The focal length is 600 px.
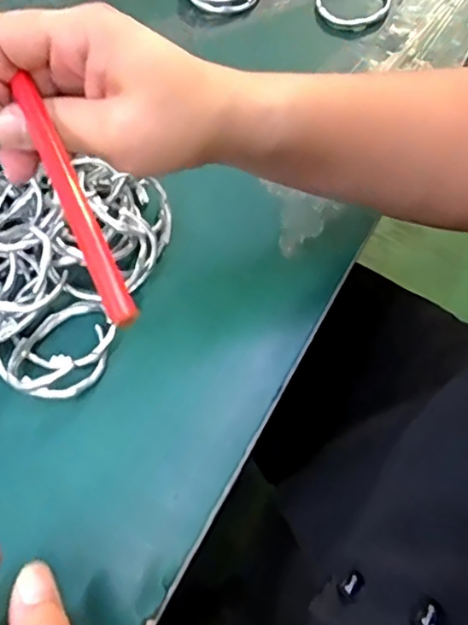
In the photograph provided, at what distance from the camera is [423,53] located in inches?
17.64

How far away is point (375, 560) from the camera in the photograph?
0.246m

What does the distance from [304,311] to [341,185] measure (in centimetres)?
9.7

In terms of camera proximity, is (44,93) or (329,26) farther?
(329,26)

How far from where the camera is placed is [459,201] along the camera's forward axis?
316 mm

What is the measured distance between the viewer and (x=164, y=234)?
1.262 feet

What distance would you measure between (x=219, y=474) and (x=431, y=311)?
1.008ft

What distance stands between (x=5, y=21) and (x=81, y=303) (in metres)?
0.188

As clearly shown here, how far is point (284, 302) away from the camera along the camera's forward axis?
0.379m

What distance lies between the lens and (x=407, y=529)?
240mm

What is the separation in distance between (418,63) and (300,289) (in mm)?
213

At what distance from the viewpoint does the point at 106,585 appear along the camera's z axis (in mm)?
326

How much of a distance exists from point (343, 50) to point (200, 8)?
0.401 ft

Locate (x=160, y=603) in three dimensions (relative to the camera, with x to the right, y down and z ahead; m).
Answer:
(-0.036, 0.137, 0.322)

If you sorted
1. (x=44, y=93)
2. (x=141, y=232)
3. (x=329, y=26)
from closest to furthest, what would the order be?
(x=44, y=93) < (x=141, y=232) < (x=329, y=26)

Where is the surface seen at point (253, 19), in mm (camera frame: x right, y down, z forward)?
(16, -236, 454)

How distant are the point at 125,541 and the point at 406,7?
43.2 cm

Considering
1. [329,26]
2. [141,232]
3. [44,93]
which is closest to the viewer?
[44,93]

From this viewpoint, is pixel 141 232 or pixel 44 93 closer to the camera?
pixel 44 93

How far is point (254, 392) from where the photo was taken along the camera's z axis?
0.359 meters

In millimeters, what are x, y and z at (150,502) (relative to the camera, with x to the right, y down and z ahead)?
(-44, 96, 340)

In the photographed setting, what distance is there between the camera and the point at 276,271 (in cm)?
38.6
